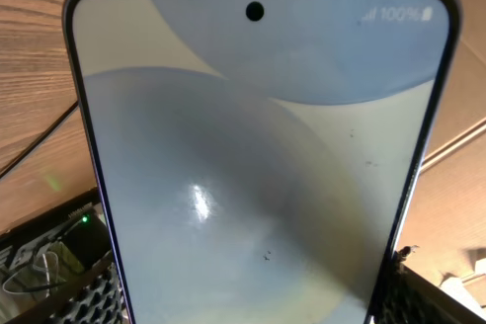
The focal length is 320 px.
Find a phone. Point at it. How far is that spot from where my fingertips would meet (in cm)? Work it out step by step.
Where the fingertips would meet: pixel (232, 277), depth ≈ 9.5 cm
Phone: pixel (255, 163), depth ≈ 7.5 cm
Forward = object depth − fingertip depth = 7.5 − 9.5 = -2.0 cm
Right of the fingertips ≈ 0.5 cm
Down from the fingertips ≈ -3.4 cm
Straight-line distance = √(forward² + right² + down²) = √((-2.0)² + 0.5² + (-3.4)²) = 4.0 cm
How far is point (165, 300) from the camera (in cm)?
9.5
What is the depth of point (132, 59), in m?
0.065
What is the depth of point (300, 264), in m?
0.087
